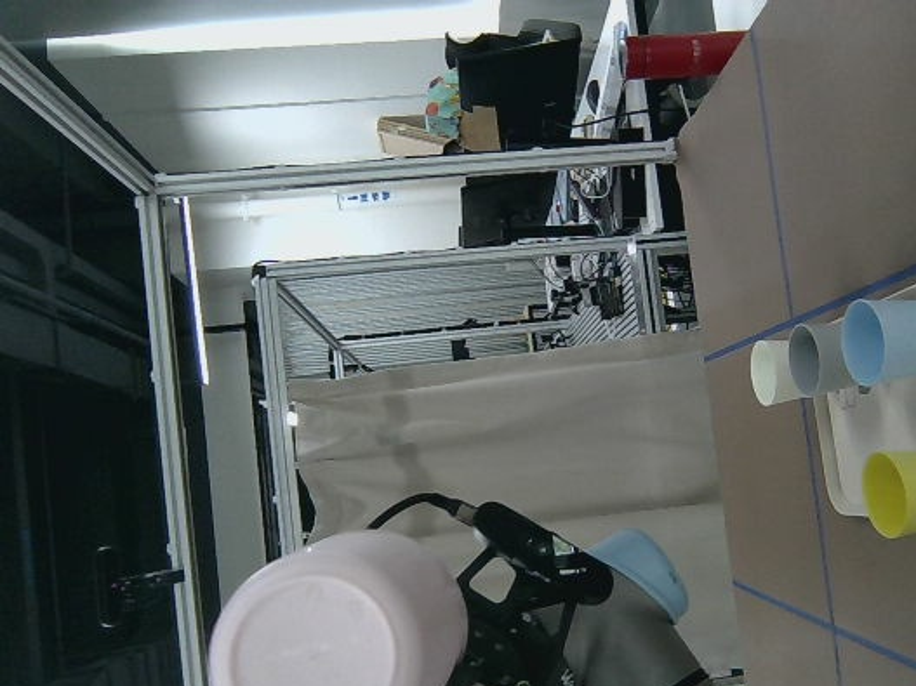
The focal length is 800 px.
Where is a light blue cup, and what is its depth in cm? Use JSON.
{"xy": [894, 339], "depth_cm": 66.8}
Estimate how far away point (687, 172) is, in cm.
141.2
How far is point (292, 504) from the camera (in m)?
1.90
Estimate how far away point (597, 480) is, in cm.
200.5
